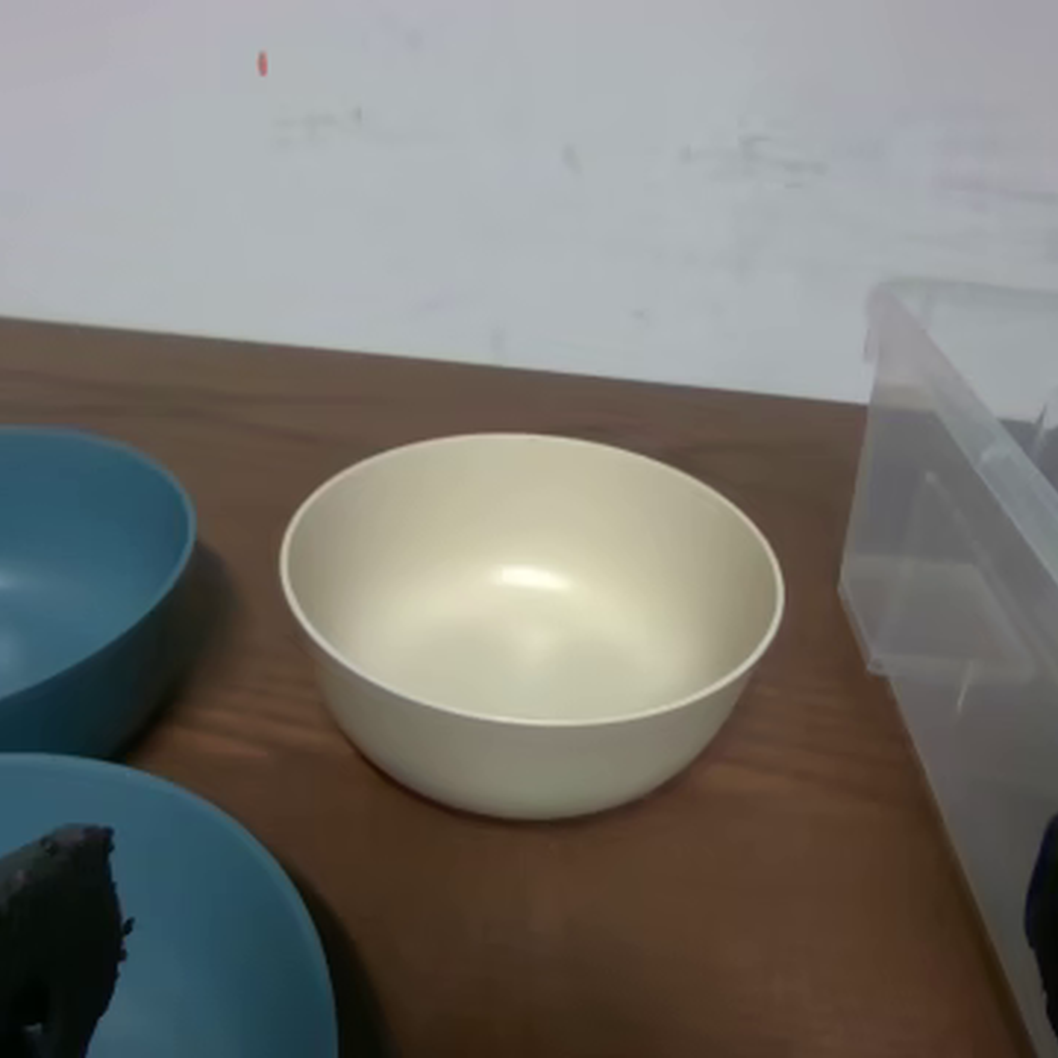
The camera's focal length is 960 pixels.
Am I right that the cream bowl is wider than 30 cm? True or false? -> false
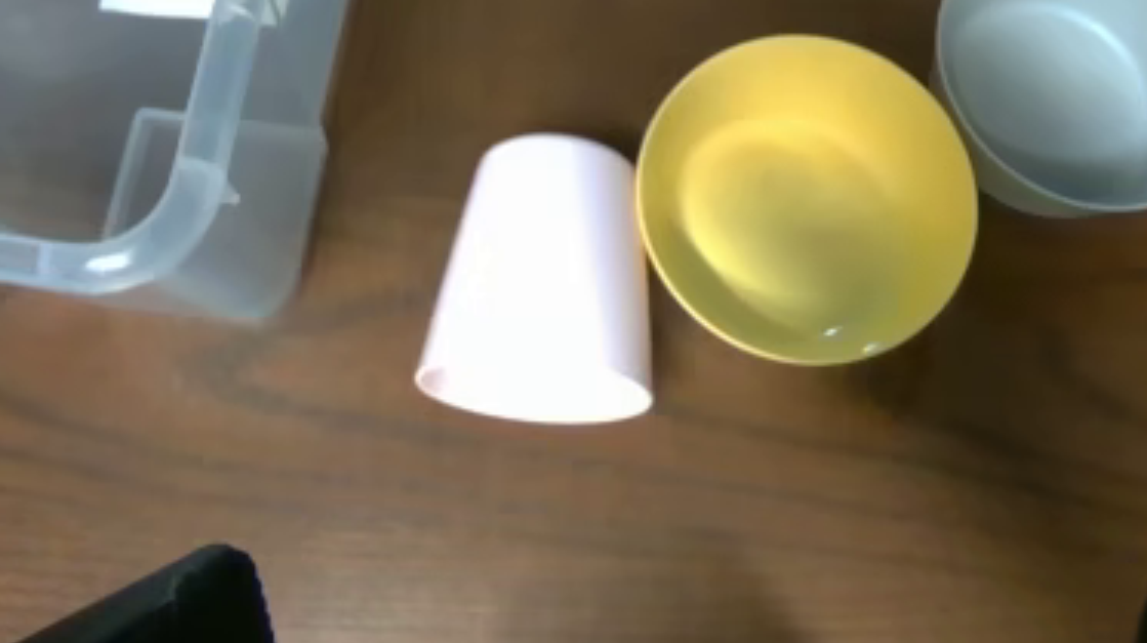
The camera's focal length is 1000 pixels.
Am I right that the white cup seen at (542, 352) is wider than 3 cm? True or false? -> true
